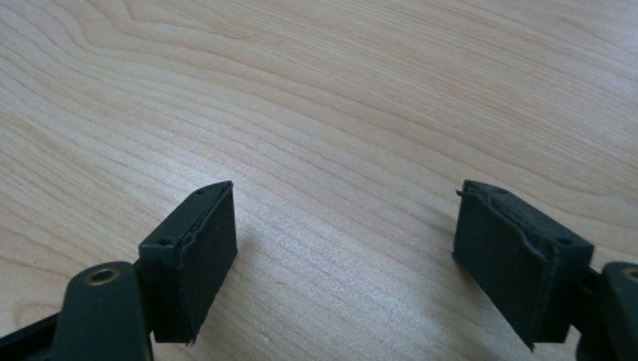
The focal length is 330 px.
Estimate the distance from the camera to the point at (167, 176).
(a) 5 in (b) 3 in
a
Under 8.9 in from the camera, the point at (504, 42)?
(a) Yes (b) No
a
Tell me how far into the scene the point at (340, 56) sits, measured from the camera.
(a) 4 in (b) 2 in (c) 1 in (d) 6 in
d
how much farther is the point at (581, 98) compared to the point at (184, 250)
3 in.
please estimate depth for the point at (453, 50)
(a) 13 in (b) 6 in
b
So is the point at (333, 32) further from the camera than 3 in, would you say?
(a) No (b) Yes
b
